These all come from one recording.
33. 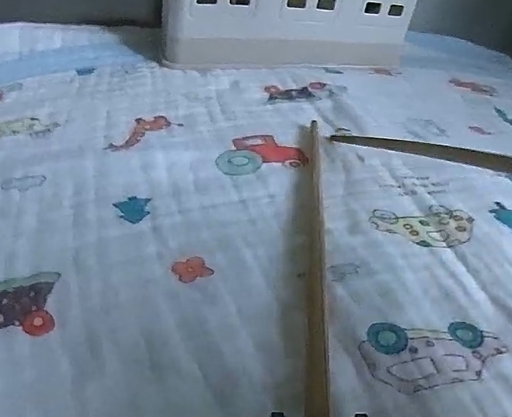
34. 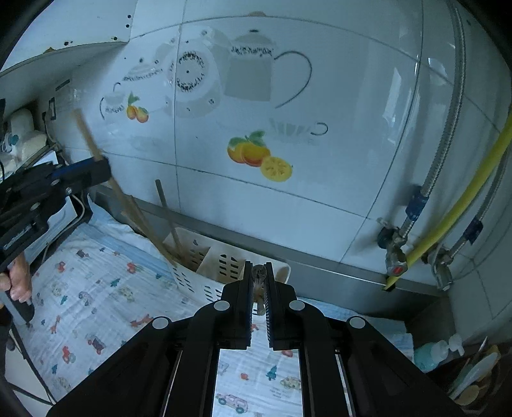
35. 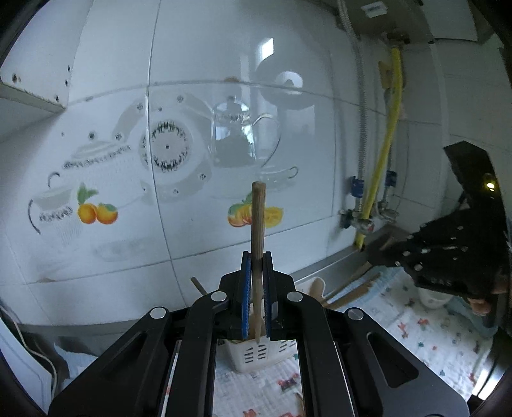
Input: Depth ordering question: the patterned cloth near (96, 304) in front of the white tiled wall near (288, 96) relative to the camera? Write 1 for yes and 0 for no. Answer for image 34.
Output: 0
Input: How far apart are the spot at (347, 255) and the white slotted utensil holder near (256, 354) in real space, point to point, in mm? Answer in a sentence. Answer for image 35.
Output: The estimated distance from the white slotted utensil holder near (256, 354) to the spot at (347, 255) is 324 mm.
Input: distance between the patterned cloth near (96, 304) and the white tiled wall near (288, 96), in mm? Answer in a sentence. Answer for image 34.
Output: The Euclidean distance from the patterned cloth near (96, 304) to the white tiled wall near (288, 96) measures 517 mm.
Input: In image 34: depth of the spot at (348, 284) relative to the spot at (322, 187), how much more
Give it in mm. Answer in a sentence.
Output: Relative to the spot at (322, 187), the spot at (348, 284) is further back by 62 mm.
